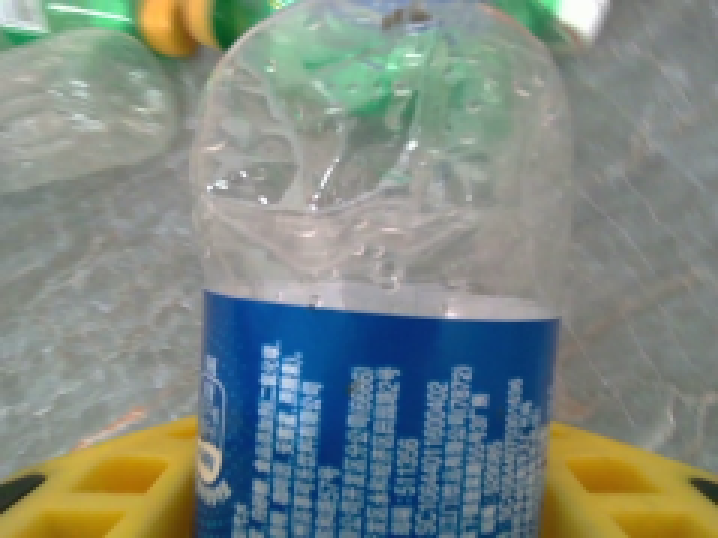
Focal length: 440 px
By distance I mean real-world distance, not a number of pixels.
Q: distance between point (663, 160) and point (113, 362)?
10 inches
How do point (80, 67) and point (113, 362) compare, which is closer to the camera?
Point (80, 67)
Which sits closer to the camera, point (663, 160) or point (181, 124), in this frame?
Point (663, 160)
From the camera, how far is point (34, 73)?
7 inches
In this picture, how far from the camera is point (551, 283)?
7 inches
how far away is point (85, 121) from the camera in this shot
7 inches
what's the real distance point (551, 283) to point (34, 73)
9 inches
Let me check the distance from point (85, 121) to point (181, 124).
2 inches
